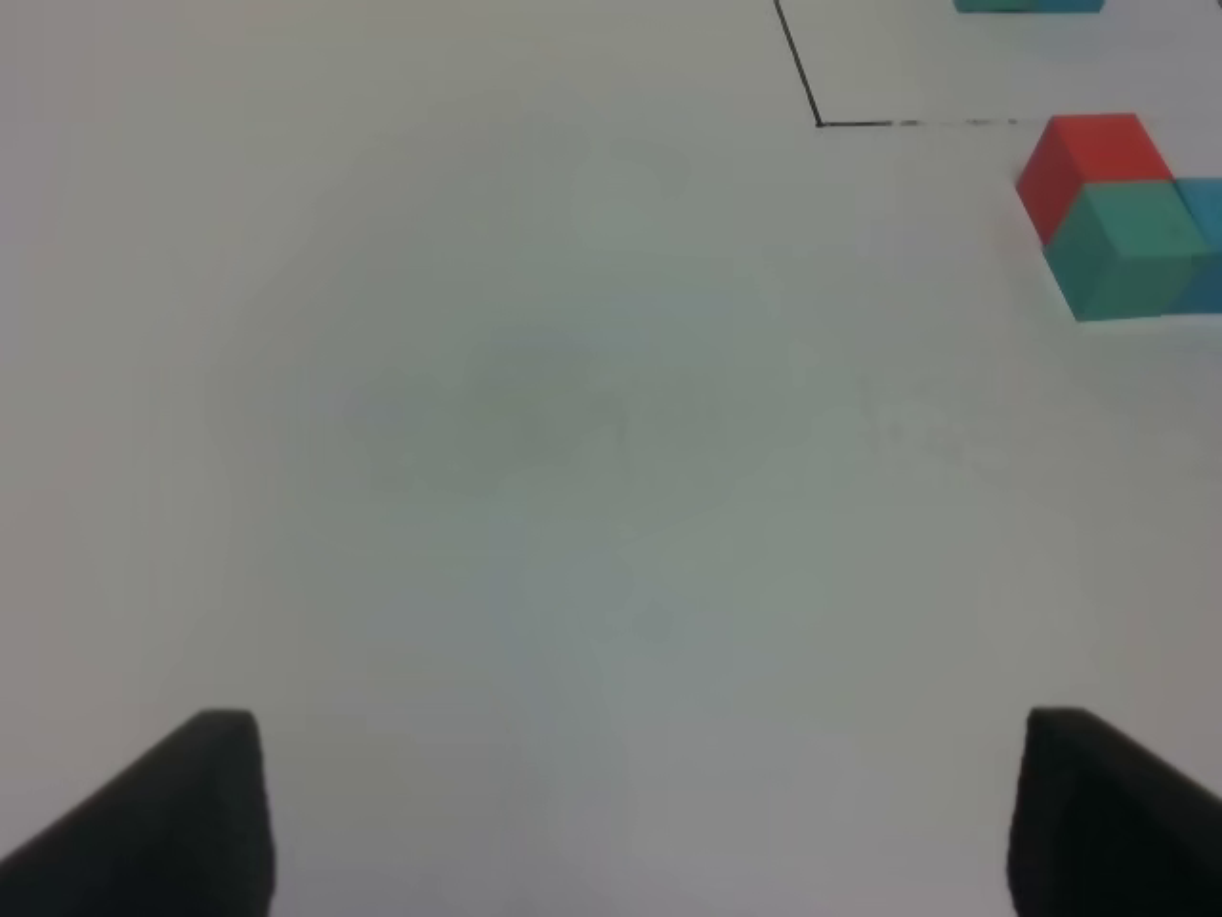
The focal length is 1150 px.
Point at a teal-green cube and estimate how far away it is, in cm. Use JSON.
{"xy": [1127, 249], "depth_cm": 45.6}
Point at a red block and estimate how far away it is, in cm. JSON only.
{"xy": [1083, 148], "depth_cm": 48.5}
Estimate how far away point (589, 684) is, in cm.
36.8
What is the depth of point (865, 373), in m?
0.455
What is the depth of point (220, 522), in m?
0.389
